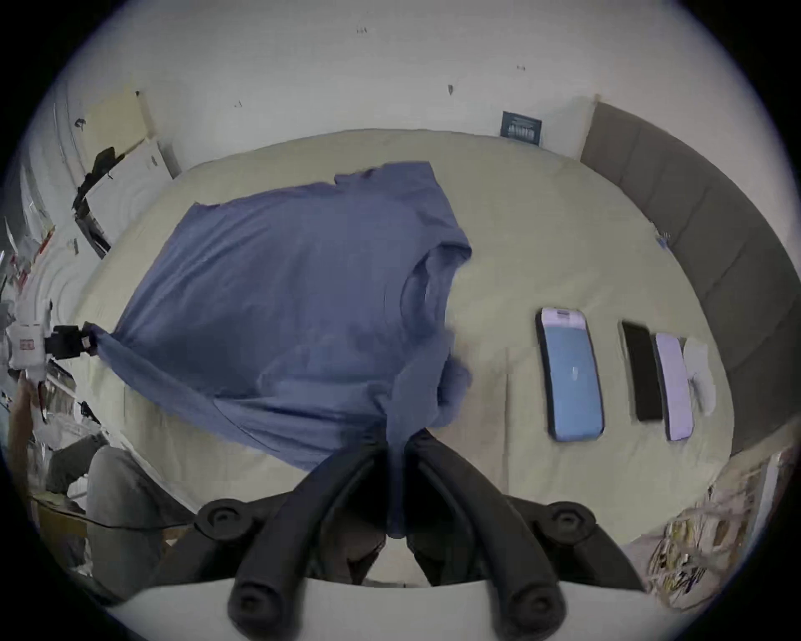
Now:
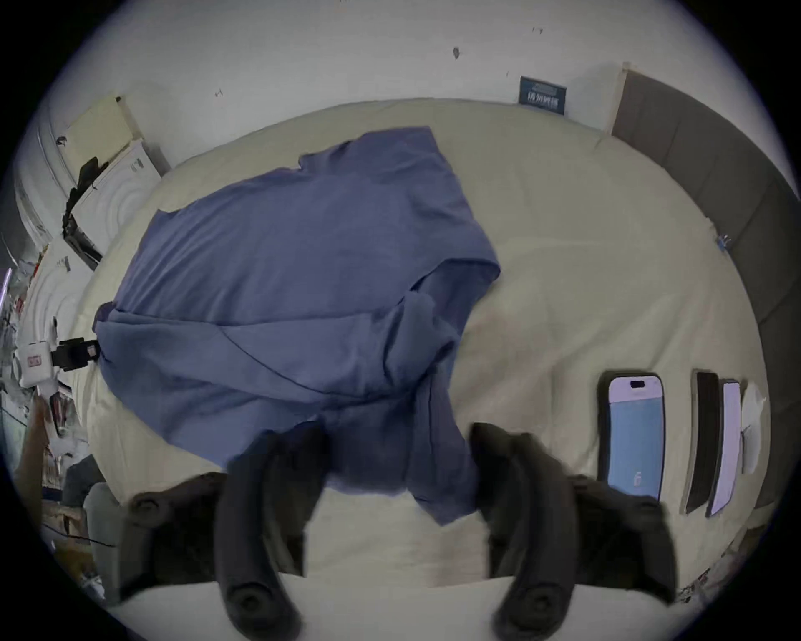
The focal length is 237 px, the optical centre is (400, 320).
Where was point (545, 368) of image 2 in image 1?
[498, 303]
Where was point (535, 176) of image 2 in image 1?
[502, 202]
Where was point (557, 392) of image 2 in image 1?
[506, 315]
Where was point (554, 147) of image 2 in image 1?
[522, 179]
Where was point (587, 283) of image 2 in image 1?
[527, 264]
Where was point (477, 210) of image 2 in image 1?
[461, 223]
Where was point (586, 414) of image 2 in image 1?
[526, 329]
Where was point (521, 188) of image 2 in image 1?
[491, 210]
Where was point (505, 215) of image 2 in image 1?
[478, 226]
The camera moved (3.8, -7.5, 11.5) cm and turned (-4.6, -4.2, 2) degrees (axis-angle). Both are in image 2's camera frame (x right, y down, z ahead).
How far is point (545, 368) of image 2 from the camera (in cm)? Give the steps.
Match in image 1: (498, 303)
Lens distortion: too large to triangulate
Estimated depth ≈ 13.2 cm
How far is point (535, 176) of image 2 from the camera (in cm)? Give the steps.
Match in image 1: (502, 202)
Lens distortion: too large to triangulate
Estimated depth ≈ 23.1 cm
